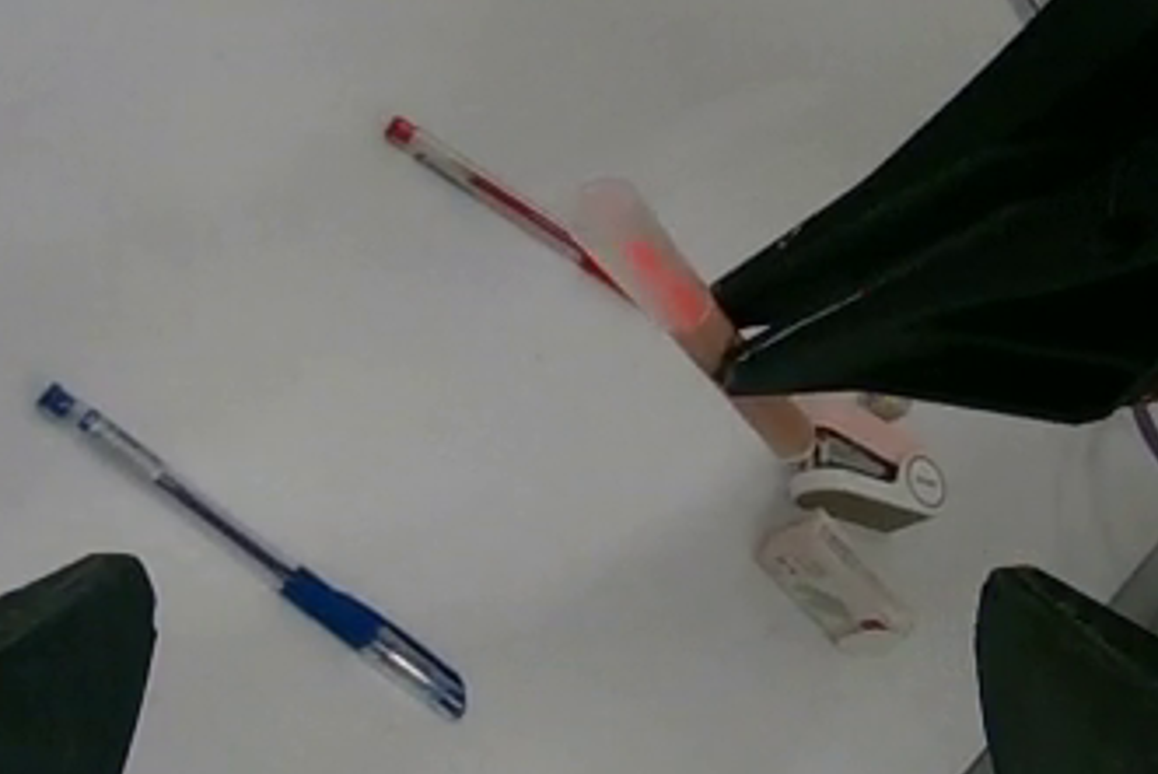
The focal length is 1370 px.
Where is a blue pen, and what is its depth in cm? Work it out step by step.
Location: (327, 604)
Endpoints: (42, 394), (462, 702)
Size in the image = √((462 − 42)² + (702 − 394)²) = 521 px
Actual size ≈ 14.8 cm
Distance = focal length × actual size ÷ size in the image = 1370 × 14.8 ÷ 521 = 38.9 cm
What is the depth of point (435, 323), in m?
0.449
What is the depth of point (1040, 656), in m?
0.128
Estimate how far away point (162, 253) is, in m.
0.401
